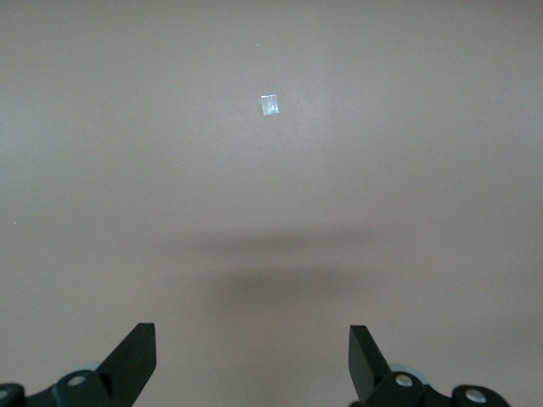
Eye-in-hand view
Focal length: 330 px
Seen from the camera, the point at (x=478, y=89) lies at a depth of 0.51m.
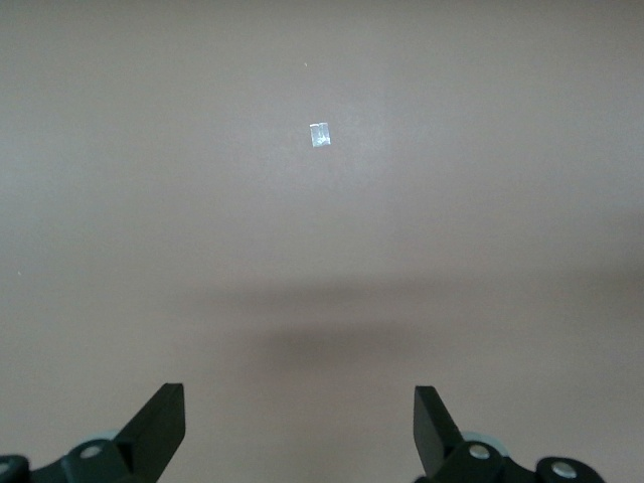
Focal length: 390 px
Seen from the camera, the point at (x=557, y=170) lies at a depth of 0.53m.
